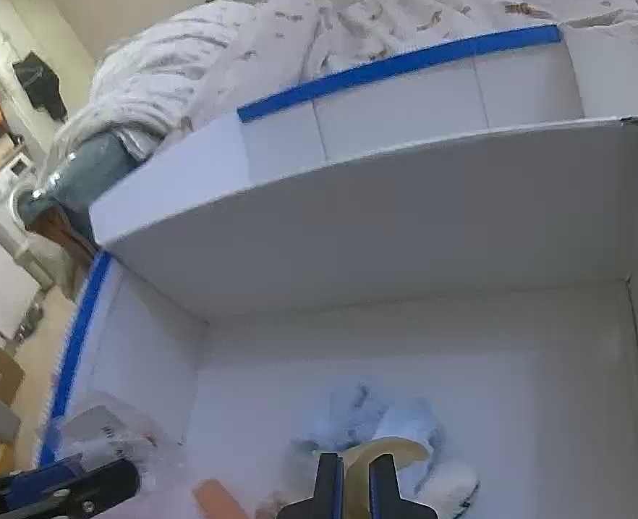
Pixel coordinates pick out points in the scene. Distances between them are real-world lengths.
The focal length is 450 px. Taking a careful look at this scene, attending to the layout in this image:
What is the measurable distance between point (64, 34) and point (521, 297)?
3954 mm

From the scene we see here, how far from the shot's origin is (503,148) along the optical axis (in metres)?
0.179

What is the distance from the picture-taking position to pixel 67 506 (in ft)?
0.426

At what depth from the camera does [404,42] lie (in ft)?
2.884

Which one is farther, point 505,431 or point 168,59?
point 168,59

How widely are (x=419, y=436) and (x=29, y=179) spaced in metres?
3.247

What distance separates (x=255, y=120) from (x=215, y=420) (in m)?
0.316

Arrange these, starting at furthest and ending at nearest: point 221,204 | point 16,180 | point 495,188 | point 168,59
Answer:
point 16,180
point 168,59
point 221,204
point 495,188

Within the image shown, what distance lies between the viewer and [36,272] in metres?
2.510

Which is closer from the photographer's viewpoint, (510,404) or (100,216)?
(510,404)

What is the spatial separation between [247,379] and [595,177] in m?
0.266

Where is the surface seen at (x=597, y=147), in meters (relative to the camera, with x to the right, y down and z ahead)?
(0.117, -0.055, 0.162)

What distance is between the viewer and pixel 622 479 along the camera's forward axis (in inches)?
6.56

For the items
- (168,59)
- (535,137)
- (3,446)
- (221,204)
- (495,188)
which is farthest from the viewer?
(3,446)

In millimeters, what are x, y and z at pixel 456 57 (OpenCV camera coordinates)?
(121, -194, 372)

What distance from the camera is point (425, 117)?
15.61 inches

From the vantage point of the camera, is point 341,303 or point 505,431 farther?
point 341,303

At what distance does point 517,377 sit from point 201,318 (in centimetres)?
25.7

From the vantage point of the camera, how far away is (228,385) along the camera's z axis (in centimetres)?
32.8

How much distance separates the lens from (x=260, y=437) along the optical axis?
28.7 centimetres

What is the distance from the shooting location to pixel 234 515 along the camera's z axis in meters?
0.246

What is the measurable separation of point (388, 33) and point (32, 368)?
210.4 centimetres

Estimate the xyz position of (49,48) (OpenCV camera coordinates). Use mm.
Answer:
(-2099, -1780, 2755)
